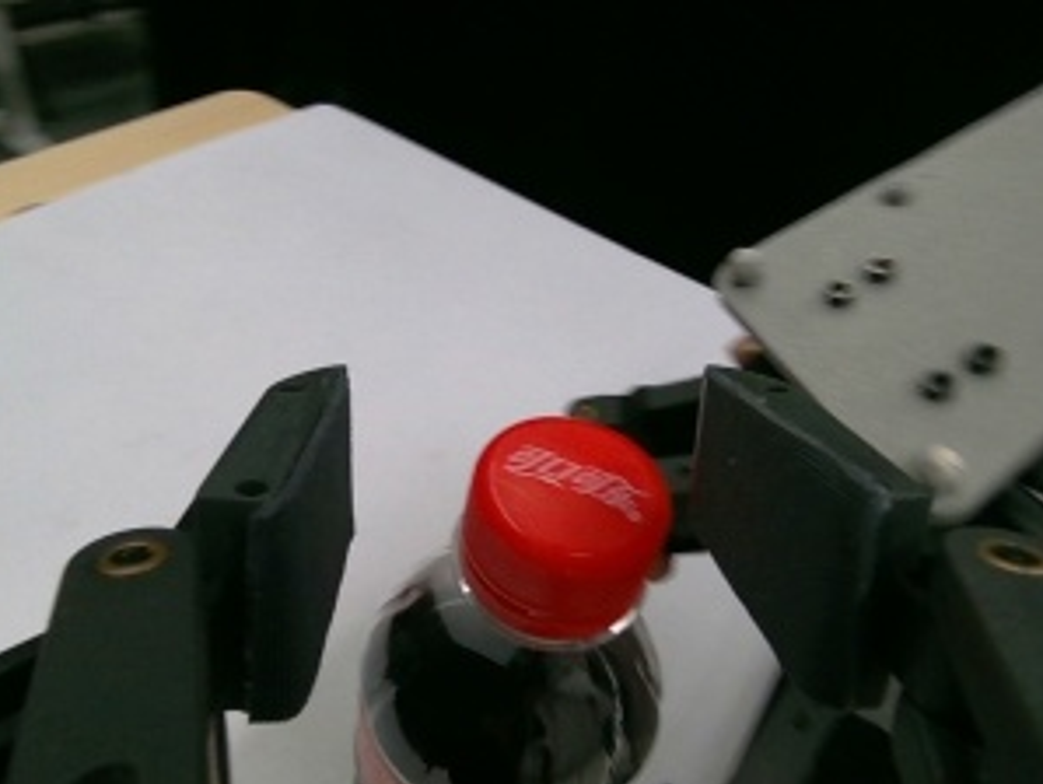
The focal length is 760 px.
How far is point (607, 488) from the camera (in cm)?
12.4
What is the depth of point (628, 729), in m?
0.149
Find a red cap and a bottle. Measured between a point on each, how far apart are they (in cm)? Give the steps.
Red cap: at (568, 516), depth ≈ 12.0 cm
Bottle: at (505, 733), depth ≈ 13.9 cm
Difference in the image plane ≈ 4.3 cm
Depth difference = 13.9 - 12.0 = 1.9 cm
Distance = sqrt(difference in the image plane^2 + depth difference^2) = sqrt(4.3^2 + 1.9^2) = 4.7 cm
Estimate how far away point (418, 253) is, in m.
0.501
